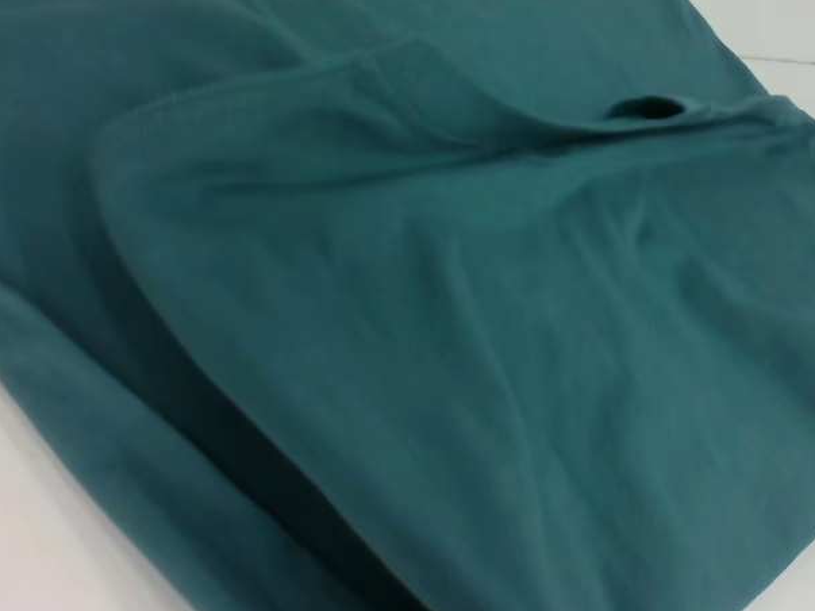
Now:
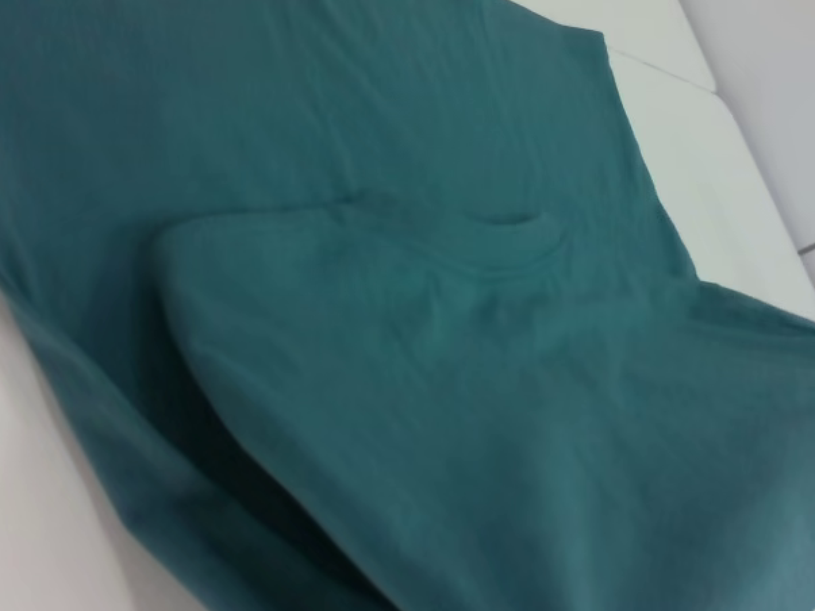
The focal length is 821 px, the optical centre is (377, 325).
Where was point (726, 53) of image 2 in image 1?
out of view
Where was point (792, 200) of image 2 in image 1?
out of view
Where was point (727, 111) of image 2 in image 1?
out of view
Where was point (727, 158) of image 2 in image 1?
out of view
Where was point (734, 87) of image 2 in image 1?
out of view
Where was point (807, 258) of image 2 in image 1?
out of view
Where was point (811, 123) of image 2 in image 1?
out of view
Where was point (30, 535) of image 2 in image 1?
out of view
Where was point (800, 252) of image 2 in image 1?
out of view
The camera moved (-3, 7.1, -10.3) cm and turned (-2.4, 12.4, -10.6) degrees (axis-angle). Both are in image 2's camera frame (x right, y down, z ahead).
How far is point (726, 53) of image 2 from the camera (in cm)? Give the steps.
In image 1: out of view, so can't triangulate
Depth by eye ≈ 91.6 cm
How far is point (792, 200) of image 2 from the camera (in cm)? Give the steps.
In image 1: out of view, so can't triangulate
Depth by eye ≈ 88.0 cm
